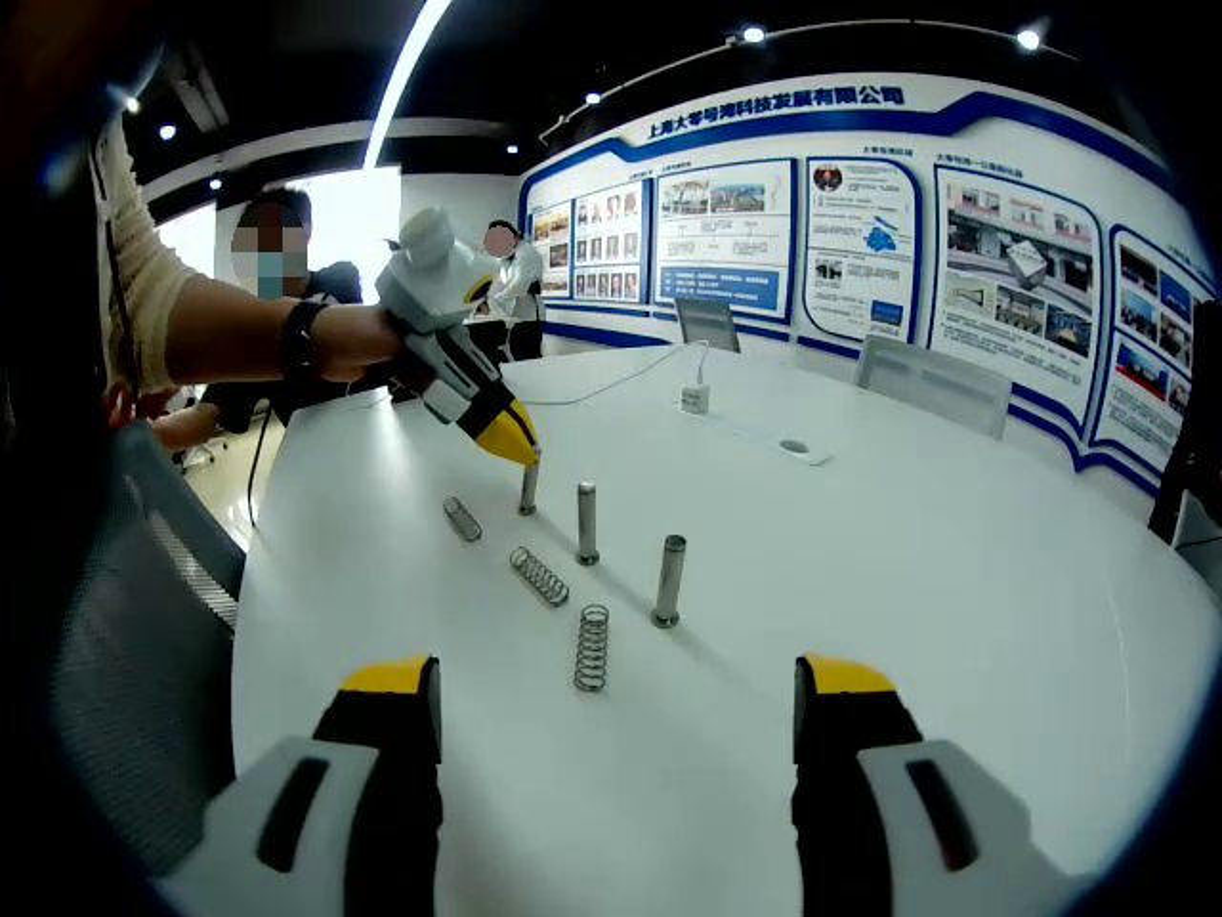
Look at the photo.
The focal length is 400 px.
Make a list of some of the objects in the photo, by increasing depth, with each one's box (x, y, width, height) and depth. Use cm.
black wristwatch: [281, 300, 46, 84], 19.9 cm
metal spring: [573, 604, 36, 88], 20.1 cm
metal pin: [651, 535, 34, 94], 21.8 cm
metal spring: [510, 546, 59, 60], 24.9 cm
metal pin: [577, 481, 23, 84], 26.9 cm
metal spring: [443, 497, 40, 46], 29.6 cm
metal pin: [517, 447, 23, 69], 32.1 cm
white power adapter: [680, 384, 30, 31], 56.3 cm
gray mesh chair: [855, 334, 157, 105], 67.7 cm
wall display board: [804, 159, 118, 183], 147.1 cm
gray mesh chair: [676, 298, 65, 55], 209.8 cm
wall display board: [655, 159, 141, 164], 221.0 cm
wall display board: [573, 181, 74, 123], 301.6 cm
wall display board: [531, 201, 42, 97], 366.9 cm

